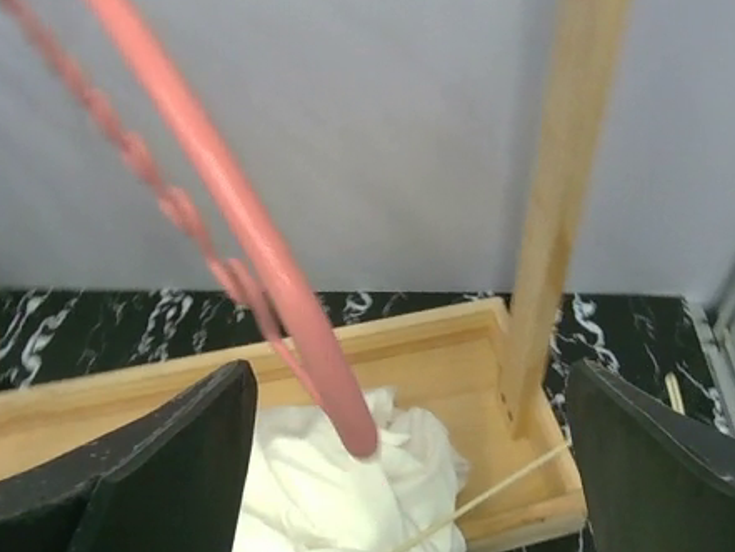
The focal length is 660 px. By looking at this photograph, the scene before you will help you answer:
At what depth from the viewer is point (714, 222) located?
25.59 inches

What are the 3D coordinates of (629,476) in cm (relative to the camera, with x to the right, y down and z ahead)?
(4.3, 3.3, 10.3)

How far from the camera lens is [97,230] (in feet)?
2.35

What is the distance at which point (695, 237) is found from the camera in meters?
0.67

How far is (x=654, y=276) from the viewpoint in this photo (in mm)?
714

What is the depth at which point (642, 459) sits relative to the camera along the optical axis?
3.80 inches

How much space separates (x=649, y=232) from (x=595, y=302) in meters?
0.10

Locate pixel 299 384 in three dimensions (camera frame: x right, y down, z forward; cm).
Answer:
(-6.8, 11.0, 66.4)

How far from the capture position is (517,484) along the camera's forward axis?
553mm

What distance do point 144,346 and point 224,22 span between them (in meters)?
0.36

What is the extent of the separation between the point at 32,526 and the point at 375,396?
48.8 centimetres

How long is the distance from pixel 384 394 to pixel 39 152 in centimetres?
39.9

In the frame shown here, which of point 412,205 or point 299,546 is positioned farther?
point 412,205

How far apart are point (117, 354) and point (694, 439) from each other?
0.70m

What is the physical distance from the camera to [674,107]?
0.56 meters

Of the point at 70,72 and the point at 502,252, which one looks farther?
the point at 502,252

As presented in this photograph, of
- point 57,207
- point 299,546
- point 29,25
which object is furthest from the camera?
point 57,207

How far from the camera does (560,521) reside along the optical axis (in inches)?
20.51

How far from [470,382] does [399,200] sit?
19.8cm

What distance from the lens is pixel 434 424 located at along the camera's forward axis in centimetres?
54.1

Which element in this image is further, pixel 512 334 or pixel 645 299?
pixel 645 299

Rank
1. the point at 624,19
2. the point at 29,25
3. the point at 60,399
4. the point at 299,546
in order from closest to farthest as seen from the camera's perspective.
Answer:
1. the point at 624,19
2. the point at 299,546
3. the point at 29,25
4. the point at 60,399

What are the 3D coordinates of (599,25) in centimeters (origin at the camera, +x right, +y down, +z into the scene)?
(11.4, -12.4, 31.6)
